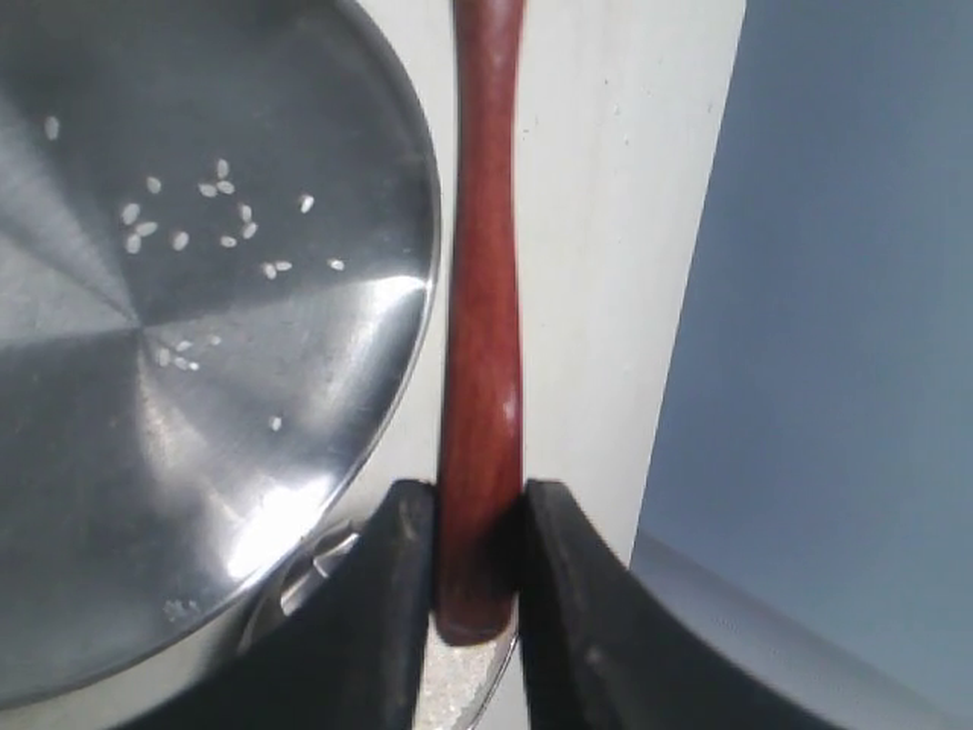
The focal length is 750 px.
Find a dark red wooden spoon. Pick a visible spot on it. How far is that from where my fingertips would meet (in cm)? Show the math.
Where the fingertips would meet: at (480, 532), depth ≈ 12.0 cm
Dark red wooden spoon: at (482, 274), depth ≈ 11.0 cm
Forward = object depth − fingertip depth = 11.0 − 12.0 = -1.0 cm
Right of the fingertips ≈ 0.0 cm
Down from the fingertips ≈ -4.1 cm
Straight-line distance = √(forward² + right² + down²) = √((-1.0)² + 0.0² + (-4.1)²) = 4.2 cm
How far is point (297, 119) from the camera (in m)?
0.210
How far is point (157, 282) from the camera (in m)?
0.198
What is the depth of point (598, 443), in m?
0.535
